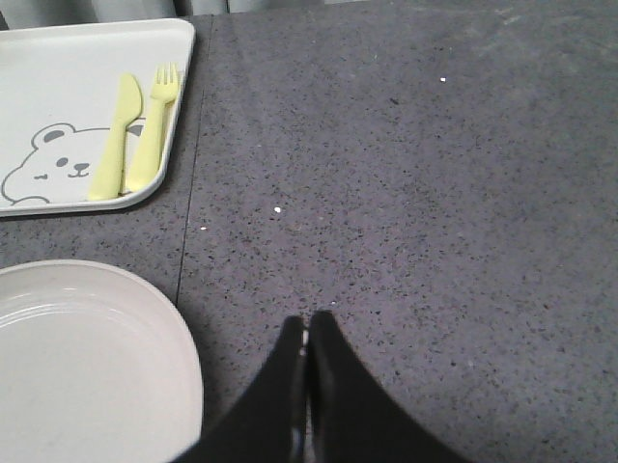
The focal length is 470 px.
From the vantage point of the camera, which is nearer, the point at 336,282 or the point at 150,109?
the point at 336,282

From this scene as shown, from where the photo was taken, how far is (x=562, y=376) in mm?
249

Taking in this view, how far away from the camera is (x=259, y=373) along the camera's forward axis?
0.284ft

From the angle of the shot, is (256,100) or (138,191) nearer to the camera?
(138,191)

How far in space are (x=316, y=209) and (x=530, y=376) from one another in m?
0.166

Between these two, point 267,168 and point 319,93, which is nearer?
point 267,168

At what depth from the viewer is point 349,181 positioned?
1.161 feet

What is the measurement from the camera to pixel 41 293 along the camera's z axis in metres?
0.286

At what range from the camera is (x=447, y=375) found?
25.3cm

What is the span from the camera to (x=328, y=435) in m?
0.068

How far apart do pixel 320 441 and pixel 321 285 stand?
0.218m

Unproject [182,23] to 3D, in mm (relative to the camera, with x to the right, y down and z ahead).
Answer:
(-130, -207, 503)

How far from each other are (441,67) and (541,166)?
0.488 feet

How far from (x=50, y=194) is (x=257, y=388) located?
0.333 m

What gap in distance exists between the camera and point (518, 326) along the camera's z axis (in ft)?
0.883

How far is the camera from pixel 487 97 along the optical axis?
1.353 feet

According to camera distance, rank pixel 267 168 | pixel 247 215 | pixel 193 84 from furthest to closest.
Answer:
pixel 193 84, pixel 267 168, pixel 247 215

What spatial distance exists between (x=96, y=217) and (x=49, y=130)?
121 mm

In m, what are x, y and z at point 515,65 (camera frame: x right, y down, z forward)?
(0.193, -0.144, 0.443)

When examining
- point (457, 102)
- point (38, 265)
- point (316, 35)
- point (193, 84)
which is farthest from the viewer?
point (316, 35)

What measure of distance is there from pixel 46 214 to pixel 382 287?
246 millimetres

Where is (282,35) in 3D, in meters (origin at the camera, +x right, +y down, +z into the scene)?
(-0.025, -0.196, 0.506)

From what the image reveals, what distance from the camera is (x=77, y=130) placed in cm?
40.7
